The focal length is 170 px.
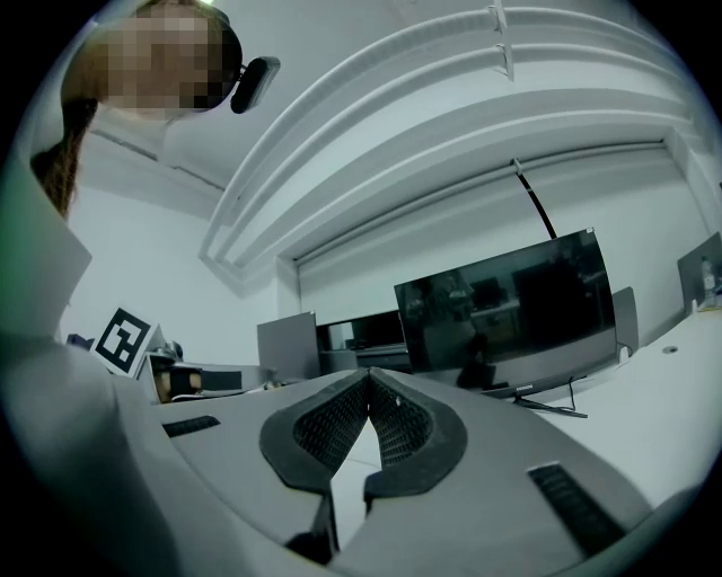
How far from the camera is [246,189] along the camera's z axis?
1.820 metres

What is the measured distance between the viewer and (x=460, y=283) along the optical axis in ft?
1.358

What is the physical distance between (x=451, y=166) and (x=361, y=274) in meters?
0.795

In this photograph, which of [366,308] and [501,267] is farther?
[366,308]

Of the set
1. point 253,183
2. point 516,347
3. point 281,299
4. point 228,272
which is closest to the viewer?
point 516,347

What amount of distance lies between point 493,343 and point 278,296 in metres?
1.322

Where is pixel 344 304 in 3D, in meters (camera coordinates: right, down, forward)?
(-0.163, 0.114, 1.116)

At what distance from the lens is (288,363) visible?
792 millimetres

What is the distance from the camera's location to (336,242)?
1.178m

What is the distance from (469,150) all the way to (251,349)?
220.2 centimetres

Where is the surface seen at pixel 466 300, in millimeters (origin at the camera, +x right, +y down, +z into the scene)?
(251, 33, 403)

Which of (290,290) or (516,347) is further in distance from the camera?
(290,290)

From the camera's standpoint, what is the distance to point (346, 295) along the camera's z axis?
1.115 metres

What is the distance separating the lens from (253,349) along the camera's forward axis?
1.371 metres

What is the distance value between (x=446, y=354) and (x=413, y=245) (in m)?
0.654

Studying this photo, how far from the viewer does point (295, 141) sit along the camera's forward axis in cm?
137.9

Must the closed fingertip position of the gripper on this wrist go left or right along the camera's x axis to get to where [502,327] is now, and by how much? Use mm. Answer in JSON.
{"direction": "right", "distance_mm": 338}

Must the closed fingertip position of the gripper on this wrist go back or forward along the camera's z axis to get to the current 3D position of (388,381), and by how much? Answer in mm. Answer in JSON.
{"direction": "back", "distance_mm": 18}

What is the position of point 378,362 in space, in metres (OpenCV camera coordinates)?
(0.059, 0.472, 1.018)

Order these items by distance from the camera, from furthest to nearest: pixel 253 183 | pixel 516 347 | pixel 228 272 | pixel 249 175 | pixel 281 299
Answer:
1. pixel 253 183
2. pixel 228 272
3. pixel 281 299
4. pixel 249 175
5. pixel 516 347

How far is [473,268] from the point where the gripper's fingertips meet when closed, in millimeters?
417

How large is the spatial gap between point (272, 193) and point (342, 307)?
882 millimetres

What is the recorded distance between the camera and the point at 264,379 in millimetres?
155

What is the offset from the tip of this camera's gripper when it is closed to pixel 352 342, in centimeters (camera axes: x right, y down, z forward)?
(-10.8, 32.6, 103.8)

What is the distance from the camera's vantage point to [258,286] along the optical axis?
1389 millimetres

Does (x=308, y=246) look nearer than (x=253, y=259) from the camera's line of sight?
Yes

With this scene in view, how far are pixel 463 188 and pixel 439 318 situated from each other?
790 millimetres
